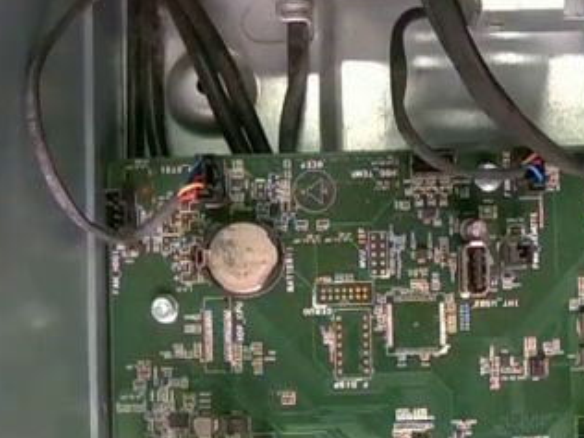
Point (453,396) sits 8.0 inches from the camera.
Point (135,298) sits 8.6 inches from the camera.
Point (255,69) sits 9.4 inches from the camera.
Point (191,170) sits 7.9 inches from the camera.
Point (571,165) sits 7.3 inches from the camera.
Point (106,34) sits 9.0 inches from the camera.
